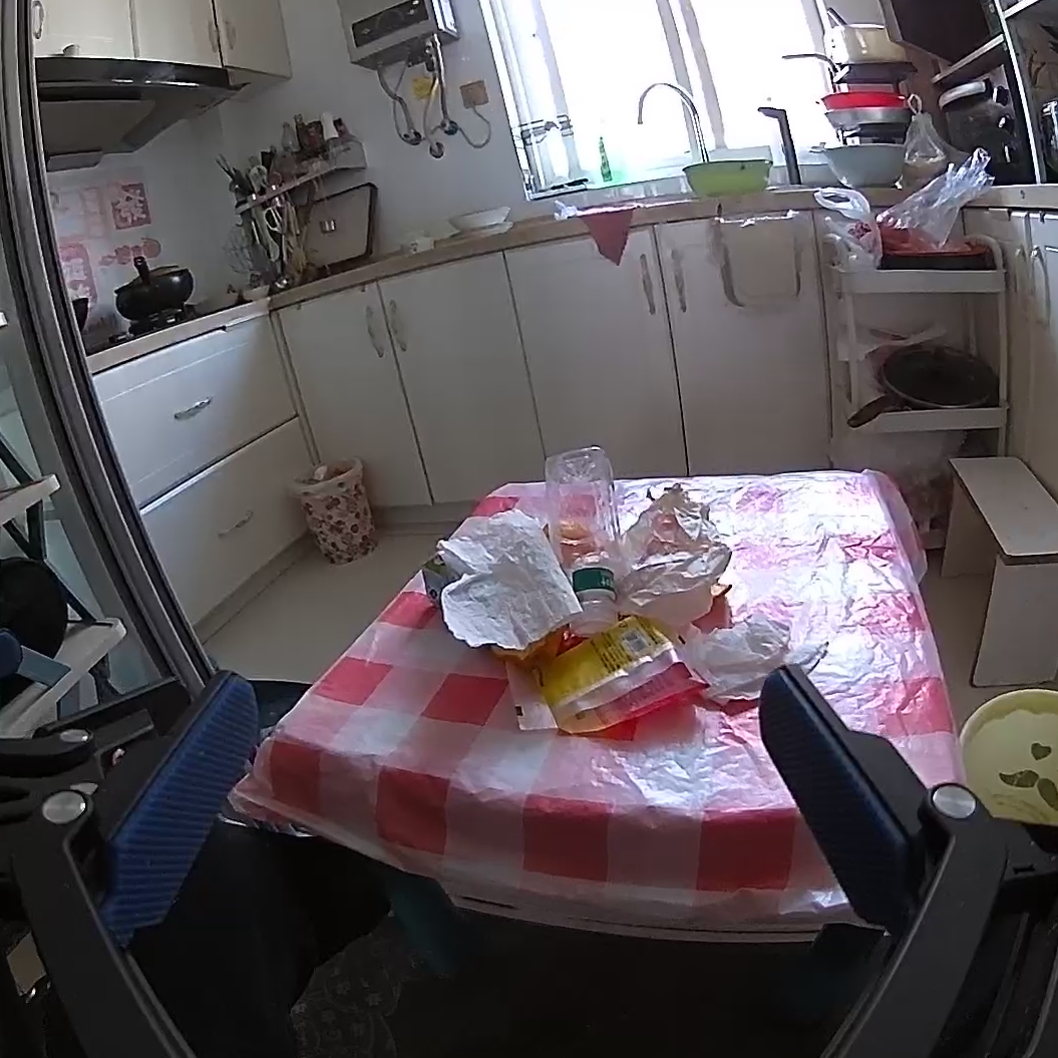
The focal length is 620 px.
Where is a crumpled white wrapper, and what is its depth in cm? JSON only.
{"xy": [507, 586], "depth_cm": 49.1}
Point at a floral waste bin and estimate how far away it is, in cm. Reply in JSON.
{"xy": [336, 509], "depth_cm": 168.3}
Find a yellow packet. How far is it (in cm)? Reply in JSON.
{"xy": [613, 665], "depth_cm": 44.0}
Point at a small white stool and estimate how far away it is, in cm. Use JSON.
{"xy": [1015, 564], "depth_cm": 67.3}
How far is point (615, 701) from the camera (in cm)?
40.6
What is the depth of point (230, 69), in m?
1.527
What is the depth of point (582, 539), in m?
0.512
